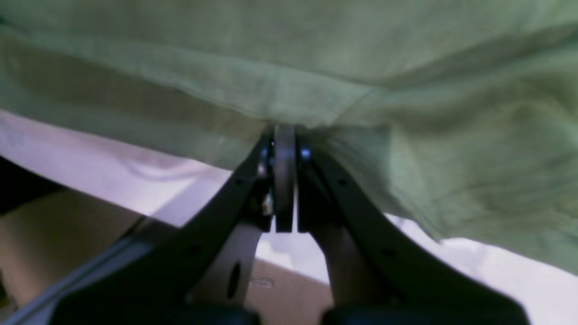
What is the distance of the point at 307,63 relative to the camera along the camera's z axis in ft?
0.44

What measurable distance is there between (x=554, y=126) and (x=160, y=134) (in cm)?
22.4

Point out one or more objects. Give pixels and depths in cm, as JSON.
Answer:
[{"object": "table", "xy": [90, 153], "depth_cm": 20.8}]

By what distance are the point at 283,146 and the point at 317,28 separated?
0.07m

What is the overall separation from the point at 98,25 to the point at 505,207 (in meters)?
0.27

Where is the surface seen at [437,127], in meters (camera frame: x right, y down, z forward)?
(0.075, -0.018, 0.125)

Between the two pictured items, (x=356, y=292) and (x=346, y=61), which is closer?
(x=356, y=292)

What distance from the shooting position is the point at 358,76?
0.421 ft

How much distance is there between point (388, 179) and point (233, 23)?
12.3cm

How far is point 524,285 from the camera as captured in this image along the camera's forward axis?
0.14 meters

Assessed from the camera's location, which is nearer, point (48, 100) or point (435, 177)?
point (435, 177)

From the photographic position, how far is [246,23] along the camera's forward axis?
5.37 inches

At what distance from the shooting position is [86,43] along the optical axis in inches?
6.63

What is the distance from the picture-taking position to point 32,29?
7.03 inches

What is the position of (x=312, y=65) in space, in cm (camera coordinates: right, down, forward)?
(1.2, -5.3, 13.4)

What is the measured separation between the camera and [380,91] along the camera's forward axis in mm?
126

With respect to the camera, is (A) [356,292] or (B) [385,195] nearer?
(A) [356,292]

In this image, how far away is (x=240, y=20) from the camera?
0.14 meters
